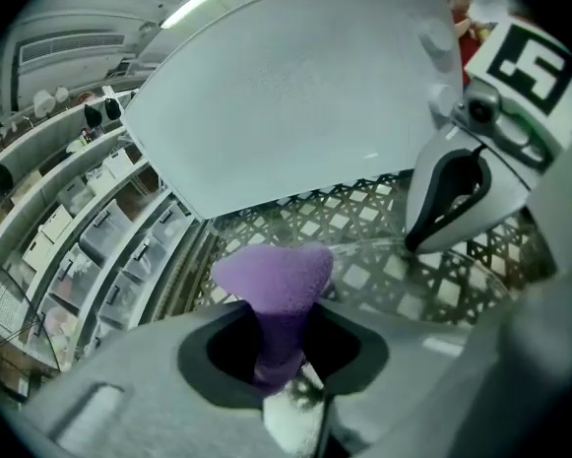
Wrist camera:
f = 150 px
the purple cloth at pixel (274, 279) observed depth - 7.7 cm
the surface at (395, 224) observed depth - 15.8 cm
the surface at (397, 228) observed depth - 15.3 cm
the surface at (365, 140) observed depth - 15.1 cm
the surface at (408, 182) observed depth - 19.1 cm
